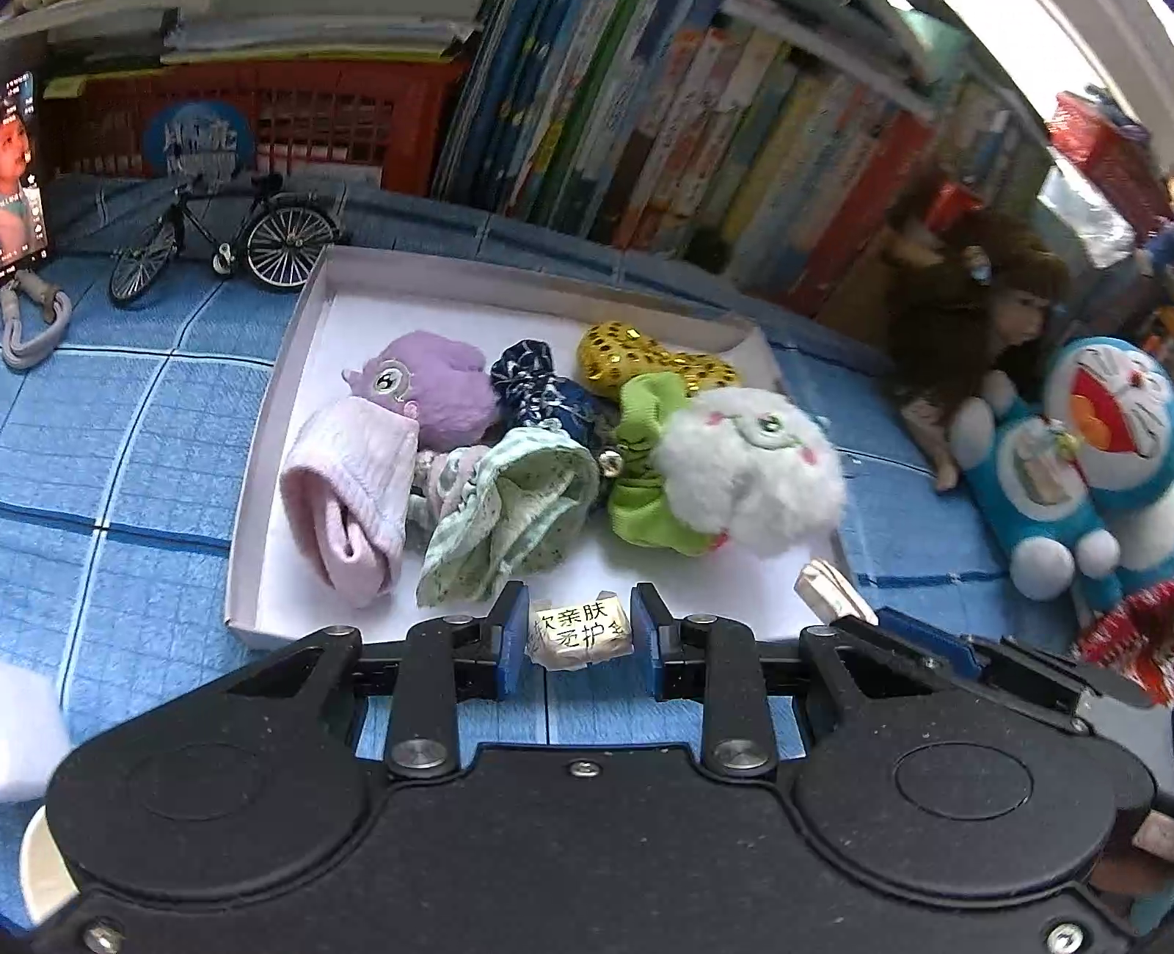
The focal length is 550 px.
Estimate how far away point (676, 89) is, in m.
0.336
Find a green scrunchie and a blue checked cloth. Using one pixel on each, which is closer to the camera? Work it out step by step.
Green scrunchie: pixel (646, 470), depth ≈ 26.0 cm
Blue checked cloth: pixel (133, 411), depth ≈ 21.5 cm
Depths: 21.5 < 26.0
Closer to the camera: blue checked cloth
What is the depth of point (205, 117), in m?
0.260
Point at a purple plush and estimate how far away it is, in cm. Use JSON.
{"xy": [434, 385], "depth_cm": 24.1}
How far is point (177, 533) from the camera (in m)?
0.197
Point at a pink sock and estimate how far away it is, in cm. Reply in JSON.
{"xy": [349, 492], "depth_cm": 17.9}
